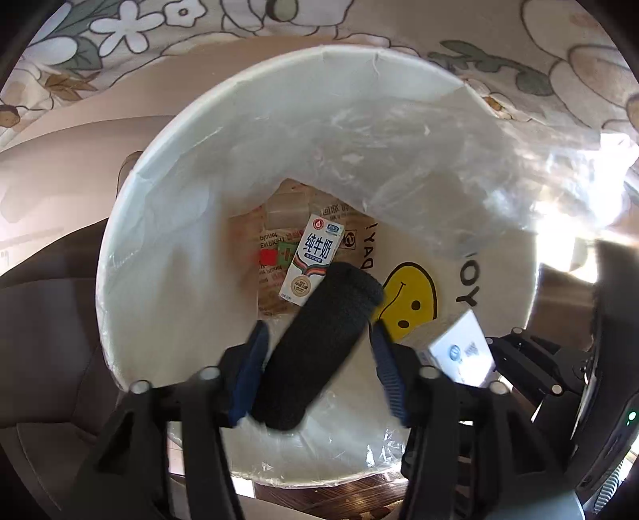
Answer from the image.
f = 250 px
### Which object, the spot at pixel (187, 171) or the spot at pixel (388, 463), has more distance to the camera?
The spot at pixel (388, 463)

### Which object, the spot at pixel (413, 352) or the spot at pixel (299, 301), has more distance to the camera?
The spot at pixel (299, 301)

### Which object, the spot at pixel (146, 137) or the spot at pixel (447, 261), has more distance to the camera?
The spot at pixel (146, 137)

### what depth is the spot at pixel (391, 272) at
A rough figure will do.
268 mm

